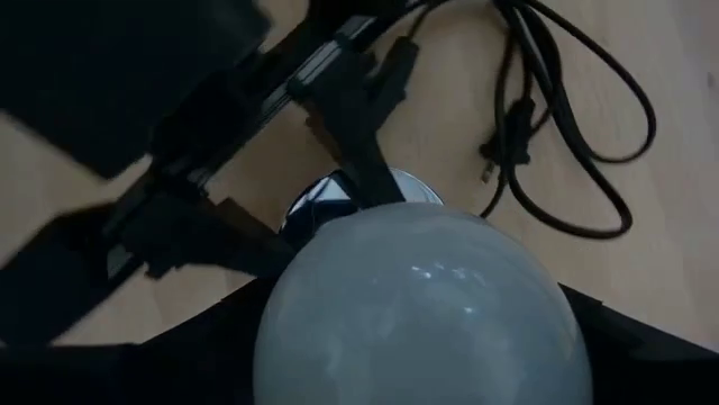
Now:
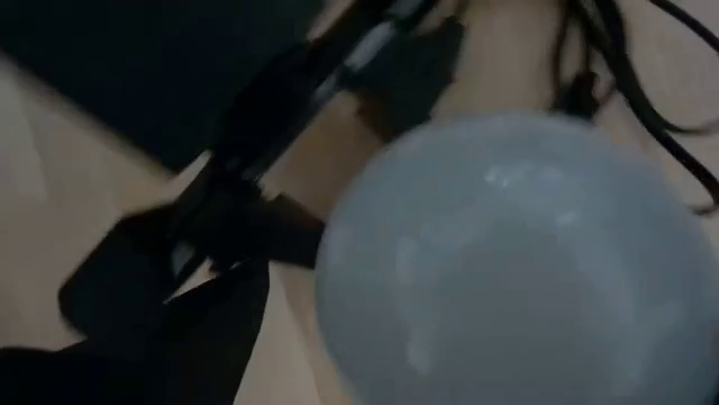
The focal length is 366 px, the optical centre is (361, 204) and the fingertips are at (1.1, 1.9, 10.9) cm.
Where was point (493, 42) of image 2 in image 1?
[444, 63]
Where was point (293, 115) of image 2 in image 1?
[240, 124]
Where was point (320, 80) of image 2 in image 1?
[269, 91]
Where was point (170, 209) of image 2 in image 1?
[109, 209]
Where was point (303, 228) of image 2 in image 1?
[247, 235]
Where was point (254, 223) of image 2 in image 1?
[196, 228]
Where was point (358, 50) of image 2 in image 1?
[308, 64]
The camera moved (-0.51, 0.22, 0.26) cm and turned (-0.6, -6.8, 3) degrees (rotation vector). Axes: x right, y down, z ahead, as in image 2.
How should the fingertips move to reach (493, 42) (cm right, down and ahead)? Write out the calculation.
Same point in image 1: (444, 63)
Lens distortion: small
With the camera's turn undone = (444, 63) rotated by (0.6, 6.8, -3) degrees = (484, 48)
Disparity in x = 484 - 493 = -9 px, too small to triangulate
Depth ~ 20.1 cm
Right of the camera = (x - centre x) * depth / focal length = (493 - 361) * 20.1 / 366 = 7.2 cm
Down from the camera = (y - centre y) * depth / focal length = (42 - 204) * 20.1 / 366 = -8.9 cm
From the fingertips = (right, down, depth) - fingertips = (7.2, -8.9, 20.1) - (1.1, 1.9, 10.9) = (6.1, -10.8, 9.2) cm
Is that point where the fingertips would close? no
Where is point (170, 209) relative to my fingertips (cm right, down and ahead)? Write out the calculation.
Same point in image 1: (109, 209)
Lens distortion: small, but there's too little parallax to triangulate reliably
Depth ~ 11.8 cm
Right of the camera = (x - centre x) * depth / focal length = (170 - 361) * 11.8 / 366 = -6.2 cm
Down from the camera = (y - centre y) * depth / focal length = (209 - 204) * 11.8 / 366 = 0.2 cm
From the fingertips = (right, down, depth) - fingertips = (-6.2, 0.2, 11.8) - (1.1, 1.9, 10.9) = (-7.3, -1.7, 0.9) cm
Is that point where the fingertips would close? no
